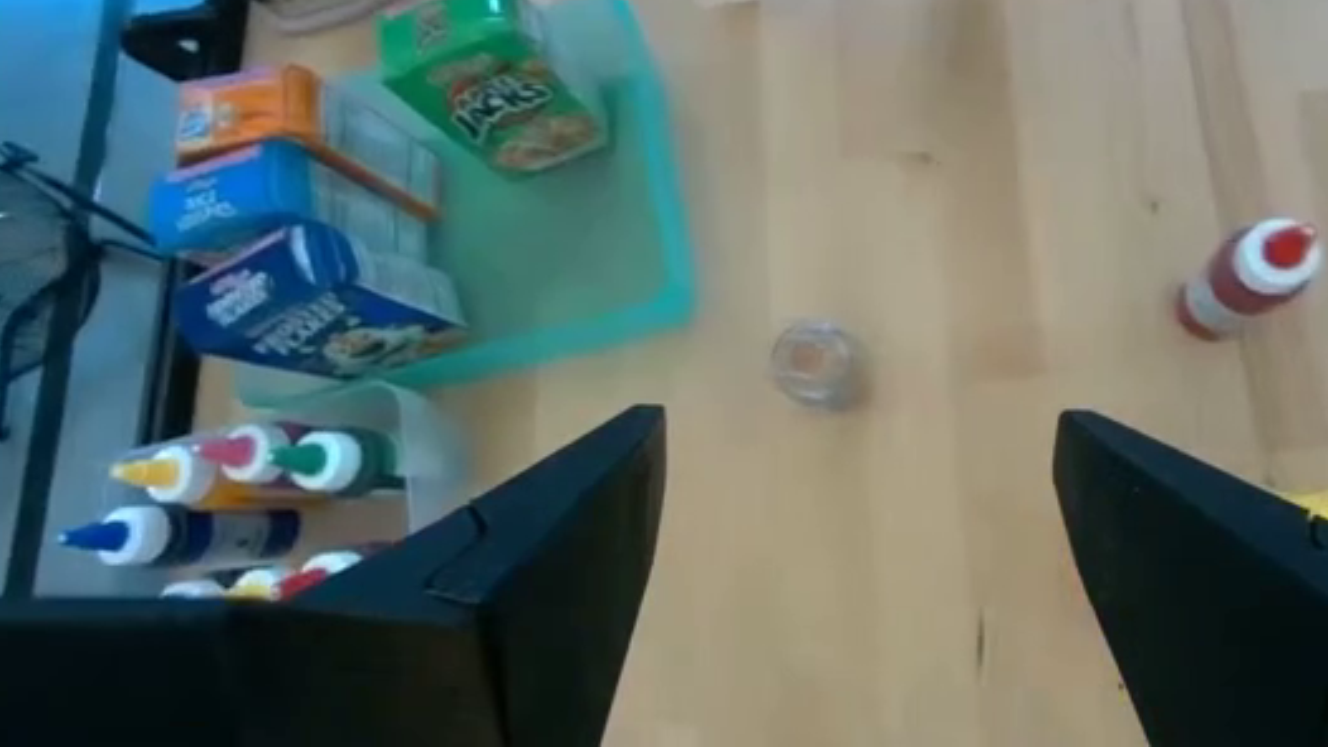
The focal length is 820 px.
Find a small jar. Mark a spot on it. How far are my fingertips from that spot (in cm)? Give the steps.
Where the fingertips would meet: pixel (858, 444), depth ≈ 11.0 cm
Small jar: pixel (816, 364), depth ≈ 38.3 cm
Forward = object depth - fingertip depth = 38.3 - 11.0 = 27.3 cm
Right of the fingertips ≈ 0.6 cm
Down from the fingertips ≈ 1.1 cm
Straight-line distance = √(forward² + right² + down²) = √(27.3² + 0.6² + 1.1²) = 27.3 cm
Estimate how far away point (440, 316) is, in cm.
45.5
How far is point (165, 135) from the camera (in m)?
1.70
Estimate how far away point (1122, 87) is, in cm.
44.1
